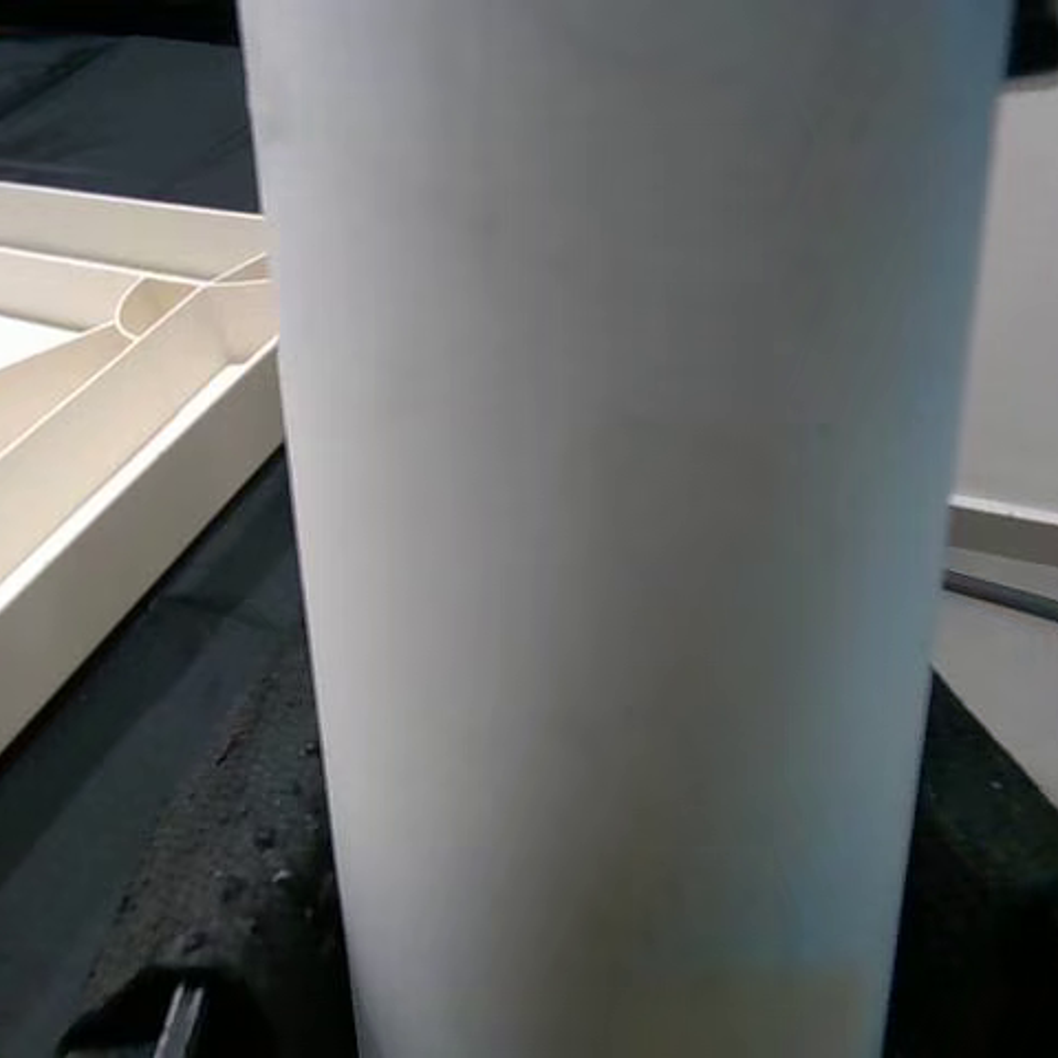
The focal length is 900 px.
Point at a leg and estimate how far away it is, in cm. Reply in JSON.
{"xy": [624, 554], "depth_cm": 5.3}
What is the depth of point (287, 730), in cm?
6.6
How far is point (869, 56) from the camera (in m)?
0.046
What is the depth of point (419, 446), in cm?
5.3
